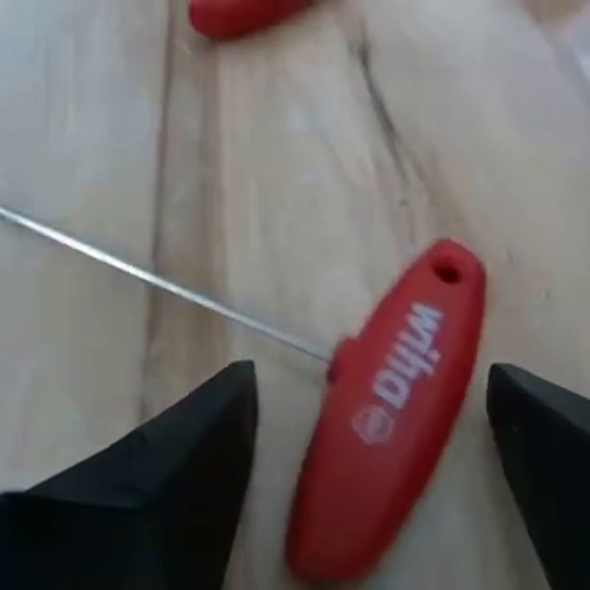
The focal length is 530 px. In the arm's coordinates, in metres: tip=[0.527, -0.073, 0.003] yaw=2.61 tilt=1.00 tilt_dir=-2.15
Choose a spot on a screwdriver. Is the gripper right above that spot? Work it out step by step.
Screwdriver: pixel (402, 366)
Where the gripper would land: (371, 390)
Offset right in the picture ≈ 0.004 m
Offset up in the picture ≈ 0.000 m
Picture right, in the arm's axes = (cos(yaw), sin(yaw)) = (cos(2.61), sin(2.61)) = (-0.862, 0.507)
Picture up, in the arm's axes = (-sin(yaw), cos(yaw)) = (-0.507, -0.862)
Move = offset right * picture right + offset up * picture up = 0.004 * (-0.862, 0.507) + 0.000 * (-0.507, -0.862) = (-0.003, 0.002) m
New position = tip + move = (0.527, -0.073) + (-0.003, 0.002) = (0.524, -0.071) m
Length of the move = sqrt((-0.003)^2 + 0.002^2) = 0.004 m
Lined up (within 0.02 m)? 0.004 < 0.02, so yes
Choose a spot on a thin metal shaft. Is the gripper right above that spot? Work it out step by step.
Thin metal shaft: pixel (9, 213)
Where the gripper would land: (371, 390)
Offset right in the picture ≈ -0.090 m
Offset up in the picture ≈ 0.046 m
Picture right, in the arm's axes = (cos(yaw), sin(yaw)) = (cos(2.61), sin(2.61)) = (-0.862, 0.507)
Picture up, in the arm's axes = (-sin(yaw), cos(yaw)) = (-0.507, -0.862)
Move = offset right * picture right + offset up * picture up = -0.090 * (-0.862, 0.507) + 0.046 * (-0.507, -0.862) = (0.054, -0.085) m
New position = tip + move = (0.527, -0.073) + (0.054, -0.085) = (0.581, -0.158) m
Length of the move = sqrt(0.054^2 + (-0.085)^2) = 0.101 m
Lined up (within 0.02 m)? 0.101 >= 0.02, so no
